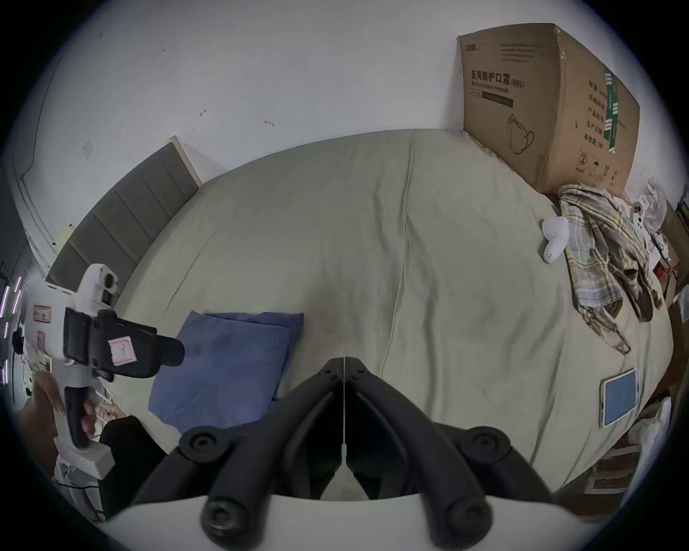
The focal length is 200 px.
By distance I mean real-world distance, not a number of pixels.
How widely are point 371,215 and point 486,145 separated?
654 millimetres

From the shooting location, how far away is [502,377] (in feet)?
0.54

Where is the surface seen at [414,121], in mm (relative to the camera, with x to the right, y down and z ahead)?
(323, -712, 725)

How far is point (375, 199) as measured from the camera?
1.338 ft

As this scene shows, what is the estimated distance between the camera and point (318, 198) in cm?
45.7

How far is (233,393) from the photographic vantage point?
0.21 meters

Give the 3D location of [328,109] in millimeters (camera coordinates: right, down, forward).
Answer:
(-71, -747, 719)

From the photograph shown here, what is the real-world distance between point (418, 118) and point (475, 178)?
0.56 meters

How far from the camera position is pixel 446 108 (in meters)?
0.65

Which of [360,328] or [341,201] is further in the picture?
[341,201]

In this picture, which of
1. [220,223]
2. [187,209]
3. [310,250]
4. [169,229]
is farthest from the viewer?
[187,209]

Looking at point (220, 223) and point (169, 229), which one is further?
point (169, 229)

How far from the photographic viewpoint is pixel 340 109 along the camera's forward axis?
0.71m

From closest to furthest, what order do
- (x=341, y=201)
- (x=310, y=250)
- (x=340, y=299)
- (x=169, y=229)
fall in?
(x=340, y=299) → (x=310, y=250) → (x=341, y=201) → (x=169, y=229)

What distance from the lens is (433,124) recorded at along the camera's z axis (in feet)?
2.37

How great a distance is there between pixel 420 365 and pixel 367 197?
34.8 cm

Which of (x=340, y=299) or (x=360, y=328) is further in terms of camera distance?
(x=340, y=299)

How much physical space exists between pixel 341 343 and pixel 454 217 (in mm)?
298

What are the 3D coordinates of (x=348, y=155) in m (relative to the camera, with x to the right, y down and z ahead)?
(0.016, -0.409, 0.613)

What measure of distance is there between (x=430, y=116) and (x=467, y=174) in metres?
0.55

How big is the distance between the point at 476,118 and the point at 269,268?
95.3cm

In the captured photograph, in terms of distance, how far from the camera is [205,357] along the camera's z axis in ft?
0.81

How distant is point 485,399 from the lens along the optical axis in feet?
0.52
